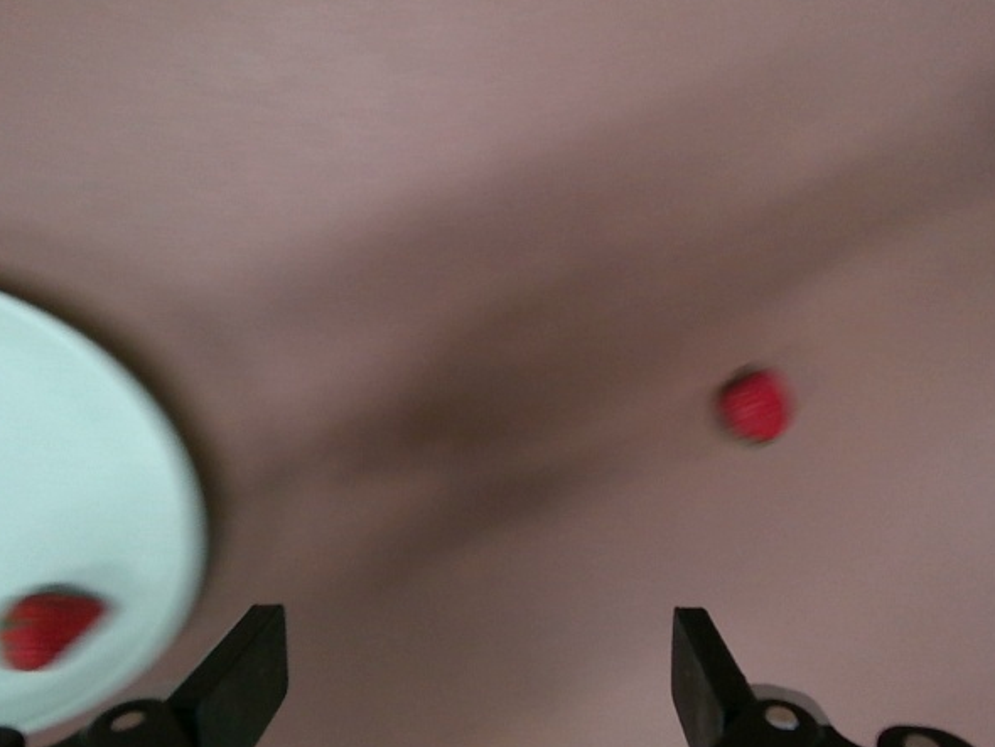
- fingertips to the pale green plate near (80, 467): 19.8 centimeters
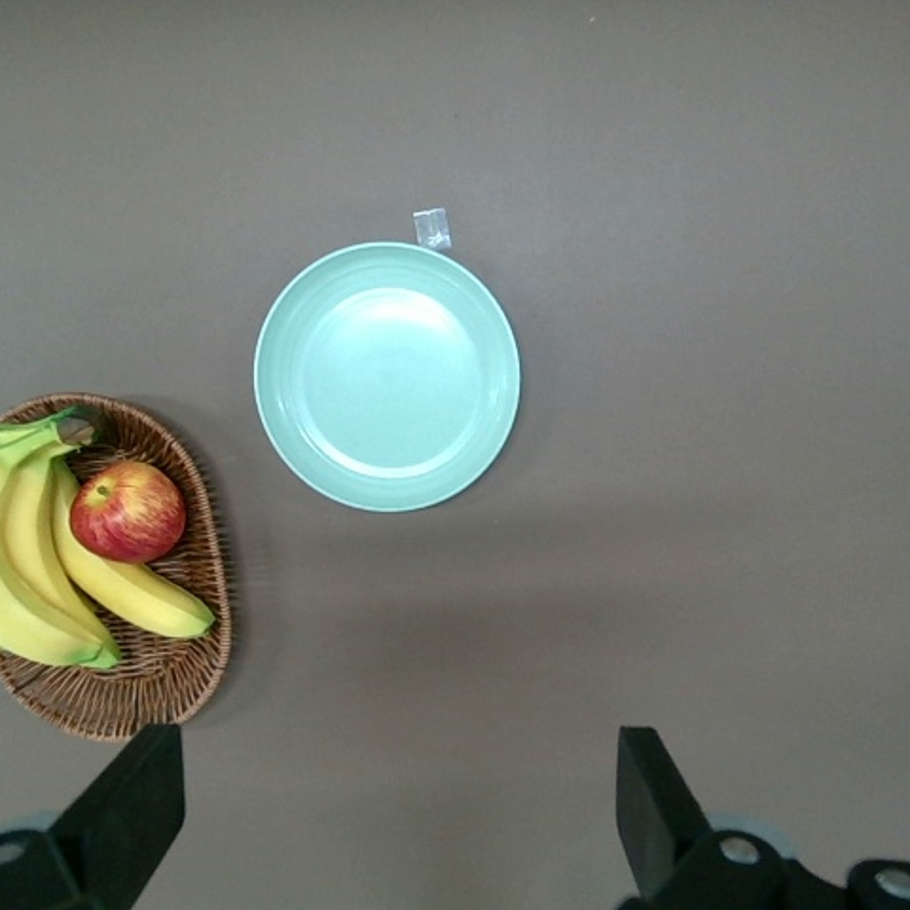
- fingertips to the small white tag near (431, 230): 44.5 centimeters
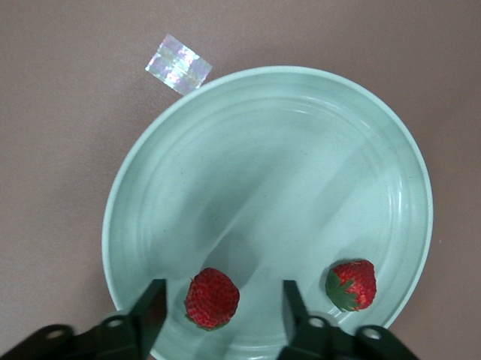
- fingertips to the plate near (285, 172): 8.0 centimeters
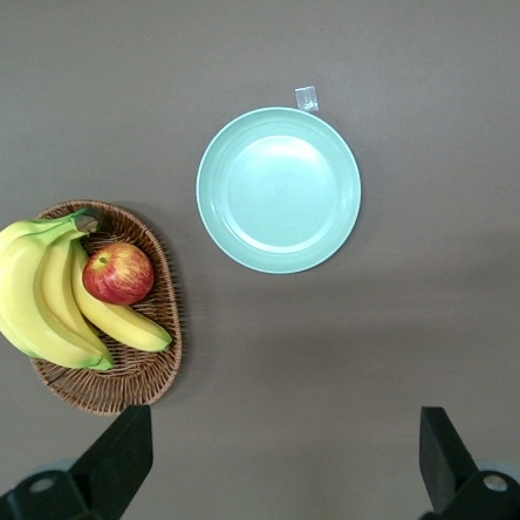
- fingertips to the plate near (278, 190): 41.5 centimeters
